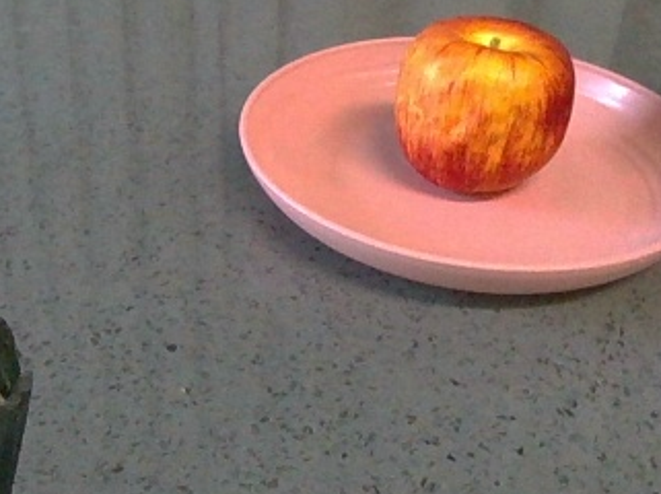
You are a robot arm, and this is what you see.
Prompt: Estimate the apple's real width, not how big it looks in the image.
Response: 6.6 centimetres

Prompt: How far away from the viewer does the plate sit?
Response: 33.8 centimetres

Prompt: I'm wondering how far the apple at (484, 93) is from the plate at (631, 186).
Response: 8.8 centimetres

